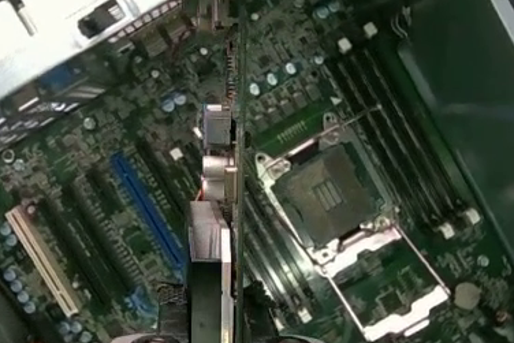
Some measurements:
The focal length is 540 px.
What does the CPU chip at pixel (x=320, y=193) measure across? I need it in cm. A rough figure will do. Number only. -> 6
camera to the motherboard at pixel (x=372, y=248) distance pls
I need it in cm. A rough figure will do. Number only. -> 37
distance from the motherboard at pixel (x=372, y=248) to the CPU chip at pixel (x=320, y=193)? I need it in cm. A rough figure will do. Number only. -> 5
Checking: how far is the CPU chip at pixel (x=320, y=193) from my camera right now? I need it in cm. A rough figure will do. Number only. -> 38
